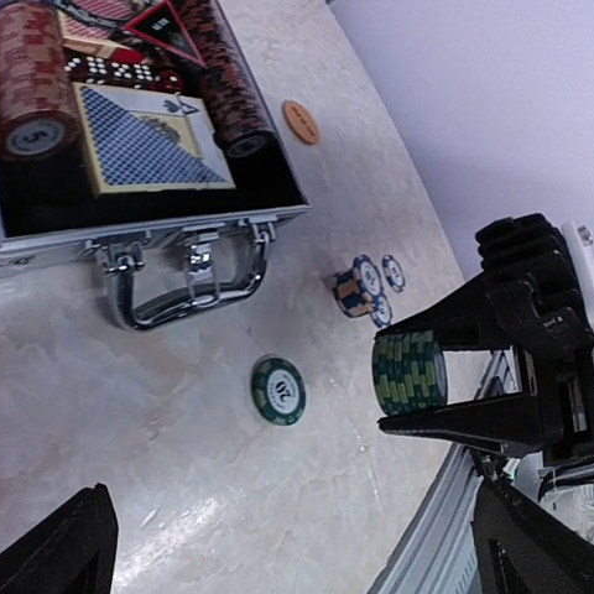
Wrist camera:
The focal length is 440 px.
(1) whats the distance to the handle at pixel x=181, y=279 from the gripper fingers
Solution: approx. 15.5 centimeters
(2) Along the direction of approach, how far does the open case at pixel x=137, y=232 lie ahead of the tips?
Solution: approx. 10.8 centimeters
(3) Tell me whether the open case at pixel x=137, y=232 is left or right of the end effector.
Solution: left
